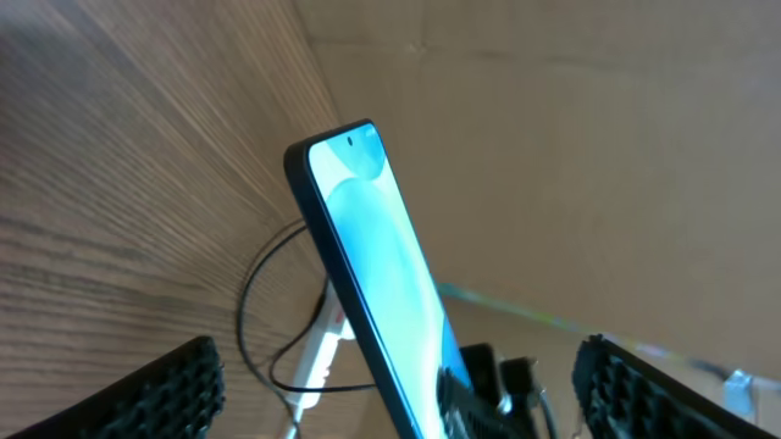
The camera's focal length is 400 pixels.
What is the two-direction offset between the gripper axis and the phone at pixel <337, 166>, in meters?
Left: 0.016 m / up: 0.034 m.
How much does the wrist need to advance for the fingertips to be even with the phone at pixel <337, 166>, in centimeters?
~4.5 cm.
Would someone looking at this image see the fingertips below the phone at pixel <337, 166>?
Yes.
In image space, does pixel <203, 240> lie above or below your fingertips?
Above.
